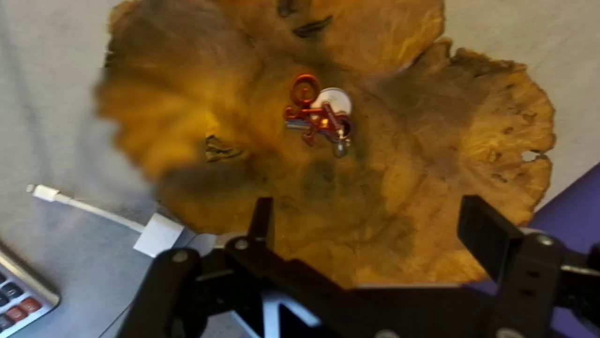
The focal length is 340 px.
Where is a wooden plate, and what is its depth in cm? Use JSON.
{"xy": [422, 155], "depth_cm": 27.2}
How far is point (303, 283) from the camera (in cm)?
8.9
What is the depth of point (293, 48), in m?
0.227
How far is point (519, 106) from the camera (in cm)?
23.4
